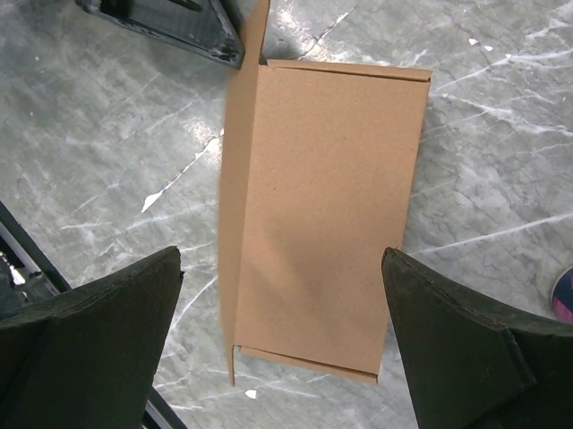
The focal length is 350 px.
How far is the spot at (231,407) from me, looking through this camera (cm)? Approximately 29.5 cm
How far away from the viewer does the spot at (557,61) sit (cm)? Approximately 21.4 cm
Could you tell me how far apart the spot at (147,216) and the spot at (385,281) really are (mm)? Approximately 209 mm
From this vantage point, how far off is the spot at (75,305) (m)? Approximately 0.084 m
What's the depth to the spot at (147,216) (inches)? Approximately 11.2 in
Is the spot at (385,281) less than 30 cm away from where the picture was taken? Yes
